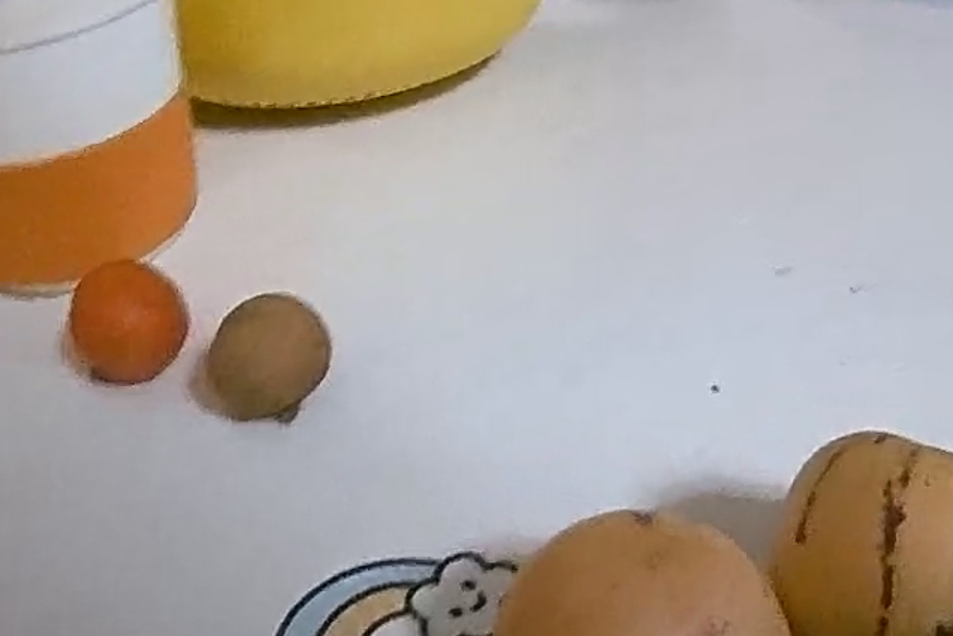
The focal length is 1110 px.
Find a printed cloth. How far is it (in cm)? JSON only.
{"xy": [666, 198], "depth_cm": 32.5}
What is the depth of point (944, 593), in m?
0.148
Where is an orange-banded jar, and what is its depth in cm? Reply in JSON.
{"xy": [41, 105], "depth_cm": 26.3}
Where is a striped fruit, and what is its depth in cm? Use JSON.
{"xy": [920, 564], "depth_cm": 15.1}
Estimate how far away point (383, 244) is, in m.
0.311
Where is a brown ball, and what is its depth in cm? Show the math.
Pixel: (267, 355)
Edges: (222, 415), (307, 305)
Span in pixels = √((307 - 222)² + (415 - 305)²) = 139 px
Actual span ≈ 3.1 cm
Distance = focal length × actual span / span in pixels = 1110 × 3.1 / 139 = 24.8 cm
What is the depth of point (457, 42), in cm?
36.7
